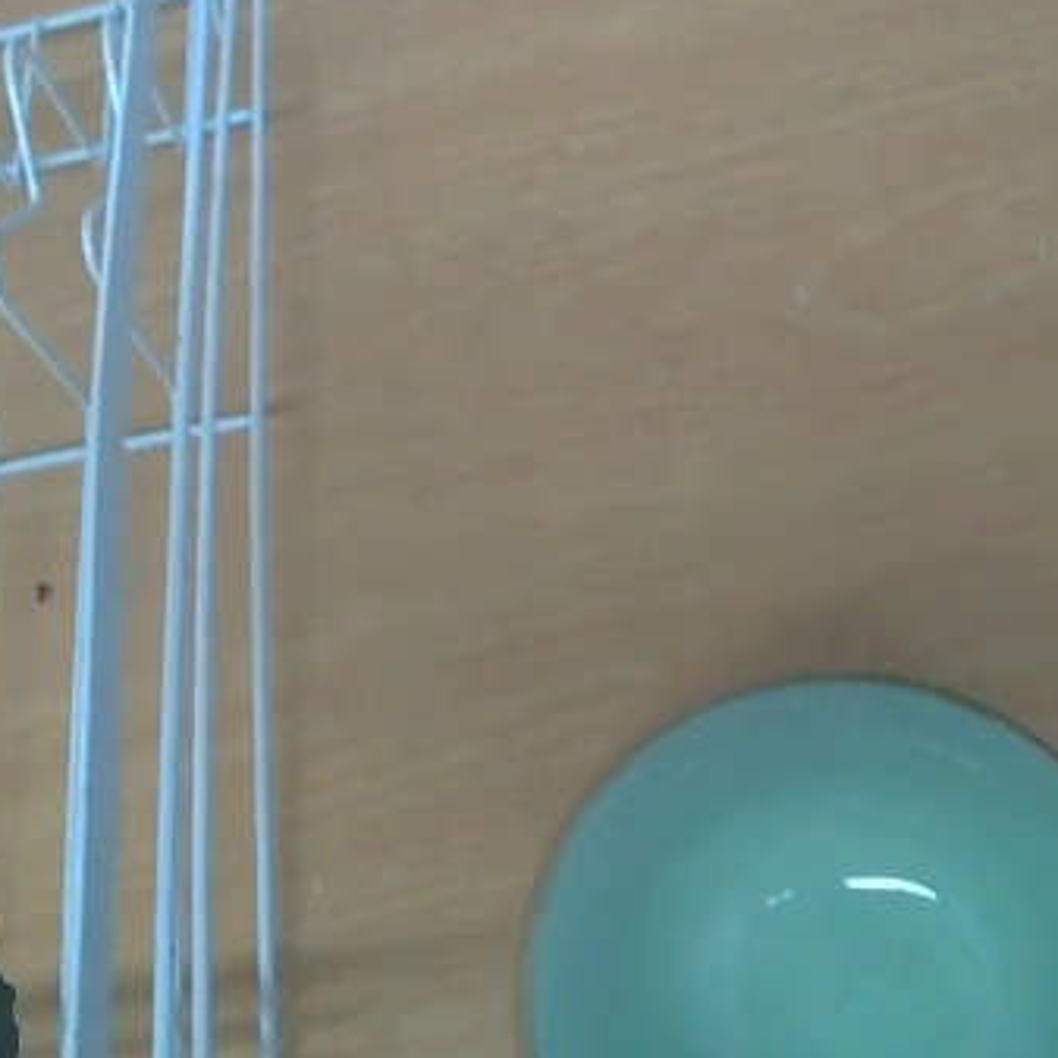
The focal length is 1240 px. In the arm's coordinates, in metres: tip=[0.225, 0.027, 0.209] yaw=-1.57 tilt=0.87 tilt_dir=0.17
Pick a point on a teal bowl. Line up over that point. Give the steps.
Teal bowl: pixel (846, 959)
Where the gripper would land: (757, 1022)
Offset right in the picture ≈ 0.018 m
Offset up in the picture ≈ 0.012 m
Picture right, in the arm's axes = (cos(yaw), sin(yaw)) = (cos(-1.57), sin(-1.57)) = (0.001, -1.000)
Picture up, in the arm's axes = (-sin(yaw), cos(yaw)) = (1.000, 0.001)
Move = offset right * picture right + offset up * picture up = 0.018 * (0.001, -1.000) + 0.012 * (1.000, 0.001) = (0.012, -0.018) m
Goal = tip + move = (0.225, 0.027) + (0.012, -0.018) = (0.237, 0.009) m
Distance to move = sqrt(0.012^2 + (-0.018)^2) = 0.022 m
Already lined up (within 0.02 m)? 0.022 >= 0.02, so no
